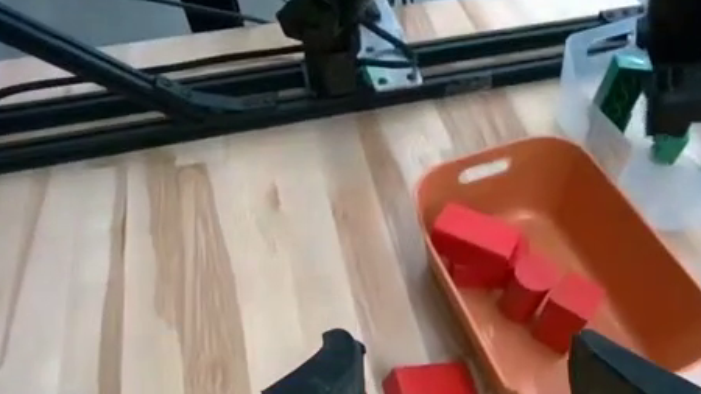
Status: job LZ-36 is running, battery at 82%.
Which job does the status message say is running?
LZ-36
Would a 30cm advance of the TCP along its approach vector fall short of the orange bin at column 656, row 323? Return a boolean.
false
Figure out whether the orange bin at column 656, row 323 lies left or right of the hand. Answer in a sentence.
To center on the orange bin at column 656, row 323, the arm must translate right.
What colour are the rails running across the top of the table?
Black
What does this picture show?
A wooden tabletop with an orange bin holding red blocks, another red block beside it, a translucent white bin with green blocks, and black robot hardware around them.
